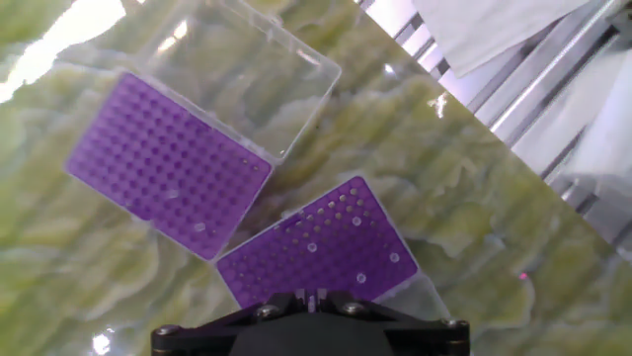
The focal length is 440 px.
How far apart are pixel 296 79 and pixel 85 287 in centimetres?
22.5

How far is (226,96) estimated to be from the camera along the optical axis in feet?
1.129

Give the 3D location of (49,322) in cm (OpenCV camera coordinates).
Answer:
(-20.3, 11.3, 33.8)

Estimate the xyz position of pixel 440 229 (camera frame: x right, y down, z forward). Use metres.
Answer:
(0.094, 0.043, 0.345)

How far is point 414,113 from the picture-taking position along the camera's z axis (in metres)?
0.346

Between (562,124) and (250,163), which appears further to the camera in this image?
(562,124)

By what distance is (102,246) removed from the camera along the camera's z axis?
34.0 cm

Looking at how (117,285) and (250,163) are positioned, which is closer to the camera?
(250,163)

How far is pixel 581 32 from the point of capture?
358mm

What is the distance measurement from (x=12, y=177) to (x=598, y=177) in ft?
1.493

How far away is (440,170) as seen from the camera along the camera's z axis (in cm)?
34.6

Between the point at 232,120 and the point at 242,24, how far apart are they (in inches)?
2.93

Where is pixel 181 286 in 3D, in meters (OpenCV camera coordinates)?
(-0.104, 0.085, 0.338)

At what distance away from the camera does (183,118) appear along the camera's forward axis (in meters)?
0.289

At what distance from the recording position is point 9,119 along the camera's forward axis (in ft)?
1.123

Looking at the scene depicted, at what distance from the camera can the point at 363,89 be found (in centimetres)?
34.5

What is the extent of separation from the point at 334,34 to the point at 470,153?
0.141 m

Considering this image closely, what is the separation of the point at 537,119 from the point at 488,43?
0.072 meters

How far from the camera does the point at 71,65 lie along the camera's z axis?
34.3 centimetres

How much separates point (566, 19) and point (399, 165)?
0.586ft

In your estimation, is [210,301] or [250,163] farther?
[210,301]
